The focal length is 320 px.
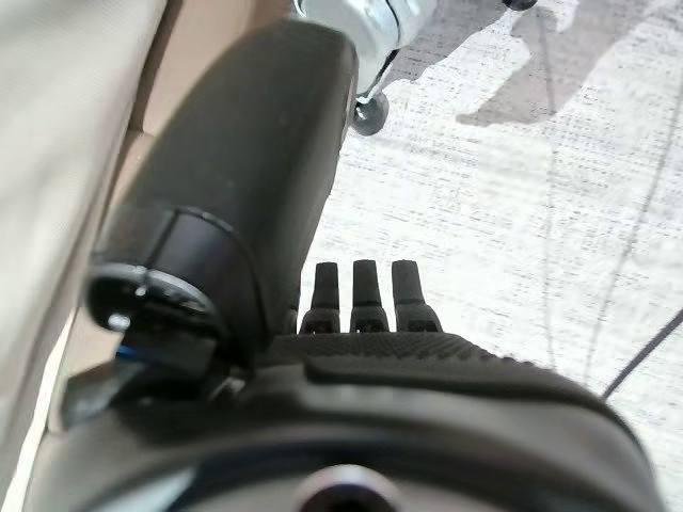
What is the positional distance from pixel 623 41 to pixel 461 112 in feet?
0.796

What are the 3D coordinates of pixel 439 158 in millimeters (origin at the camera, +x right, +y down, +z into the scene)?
(200, -155, 528)

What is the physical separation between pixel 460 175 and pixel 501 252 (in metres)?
0.140

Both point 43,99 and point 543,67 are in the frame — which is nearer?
point 43,99

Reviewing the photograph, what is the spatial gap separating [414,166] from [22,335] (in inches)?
22.75

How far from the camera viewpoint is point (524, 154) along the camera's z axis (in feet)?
1.655

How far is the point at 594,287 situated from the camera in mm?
504

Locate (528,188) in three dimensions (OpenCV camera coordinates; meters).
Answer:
(0.331, -0.102, 0.508)

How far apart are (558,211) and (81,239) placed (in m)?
0.667

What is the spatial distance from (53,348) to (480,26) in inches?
30.04

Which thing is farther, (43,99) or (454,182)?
(454,182)

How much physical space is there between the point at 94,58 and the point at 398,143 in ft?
1.363

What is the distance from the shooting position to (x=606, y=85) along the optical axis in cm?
47.5

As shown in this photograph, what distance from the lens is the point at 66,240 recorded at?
37.1 centimetres

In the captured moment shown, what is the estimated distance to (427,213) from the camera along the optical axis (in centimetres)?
54.0

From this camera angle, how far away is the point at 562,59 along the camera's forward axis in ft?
1.584

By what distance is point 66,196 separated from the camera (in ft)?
1.139

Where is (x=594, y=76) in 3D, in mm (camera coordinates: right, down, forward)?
(413, -263, 477)

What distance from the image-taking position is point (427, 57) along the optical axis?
1.695 ft

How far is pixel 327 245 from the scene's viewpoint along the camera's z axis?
0.577m
